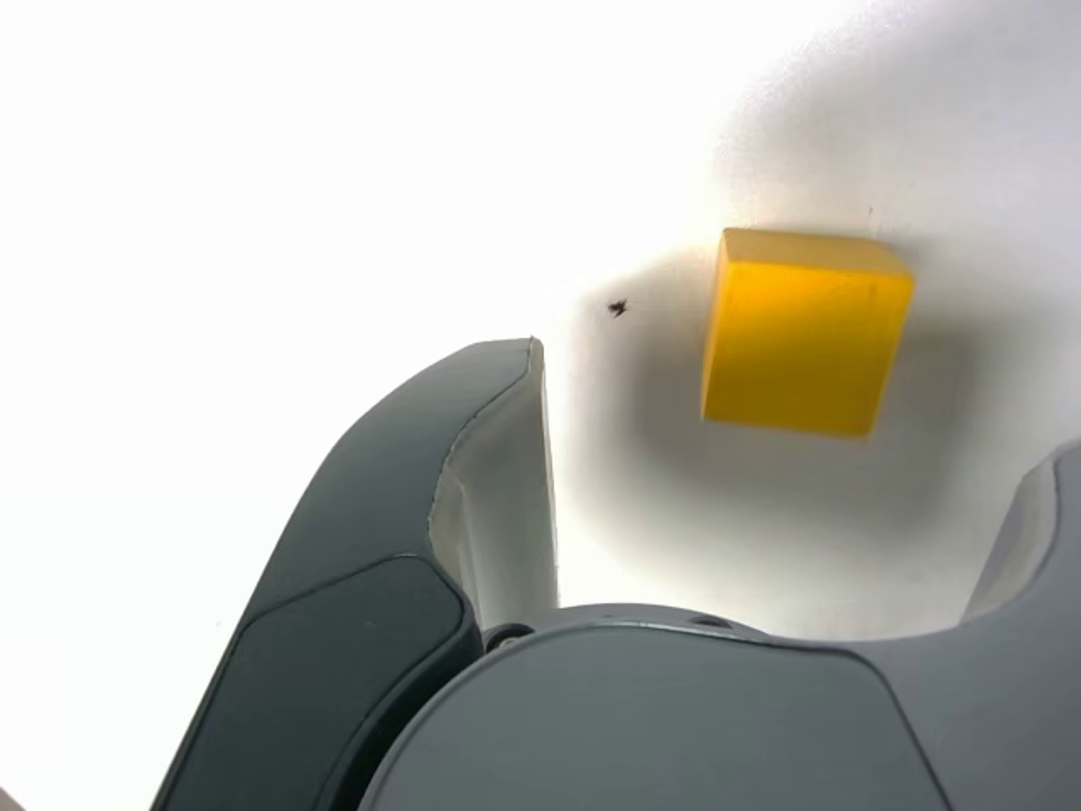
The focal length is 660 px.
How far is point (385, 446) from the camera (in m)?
0.093
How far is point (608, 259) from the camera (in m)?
0.191
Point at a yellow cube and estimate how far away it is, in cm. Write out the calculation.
Pixel: (808, 333)
Opposite edges: (711, 319), (899, 344)
Apparent size = sqrt((899 - 711)^2 + (344 - 319)^2) = 190 px
Physical size: about 4.1 cm
Distance = focal length * physical size / apparent size = 660 * 4.1 / 190 = 14.2 cm
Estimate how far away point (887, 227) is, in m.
0.171
